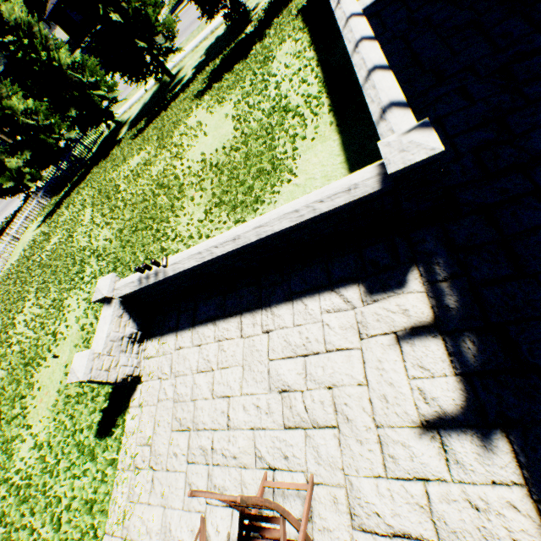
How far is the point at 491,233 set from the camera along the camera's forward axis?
2.70m

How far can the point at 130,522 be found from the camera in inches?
143

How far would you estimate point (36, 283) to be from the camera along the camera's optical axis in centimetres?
1037

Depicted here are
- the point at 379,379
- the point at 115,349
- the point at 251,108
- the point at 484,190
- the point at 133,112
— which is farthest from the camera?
the point at 133,112

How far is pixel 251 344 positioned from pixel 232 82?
28.7 feet

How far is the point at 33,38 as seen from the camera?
1513 cm

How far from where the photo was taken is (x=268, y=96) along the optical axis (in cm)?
654

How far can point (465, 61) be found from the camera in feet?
12.1

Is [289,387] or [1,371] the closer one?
[289,387]

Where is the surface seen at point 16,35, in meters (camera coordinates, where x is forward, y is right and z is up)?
(14.80, -13.90, 12.88)

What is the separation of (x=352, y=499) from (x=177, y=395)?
271 cm

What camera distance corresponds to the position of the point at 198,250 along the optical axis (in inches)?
151

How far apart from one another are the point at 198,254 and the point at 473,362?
333cm

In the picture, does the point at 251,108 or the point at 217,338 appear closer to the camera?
the point at 217,338

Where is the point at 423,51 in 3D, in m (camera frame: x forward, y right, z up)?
(4.18, 2.37, 3.38)

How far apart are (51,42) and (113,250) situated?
16884 millimetres

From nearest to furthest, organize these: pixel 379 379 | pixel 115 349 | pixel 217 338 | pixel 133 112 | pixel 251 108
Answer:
pixel 379 379
pixel 217 338
pixel 115 349
pixel 251 108
pixel 133 112

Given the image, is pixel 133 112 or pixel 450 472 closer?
pixel 450 472

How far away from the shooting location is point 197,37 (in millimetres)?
17312

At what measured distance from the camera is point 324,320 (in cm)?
329

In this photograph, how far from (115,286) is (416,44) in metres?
6.41

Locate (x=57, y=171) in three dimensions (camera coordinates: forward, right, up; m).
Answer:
(17.59, -13.83, 6.46)

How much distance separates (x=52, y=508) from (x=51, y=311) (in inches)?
217
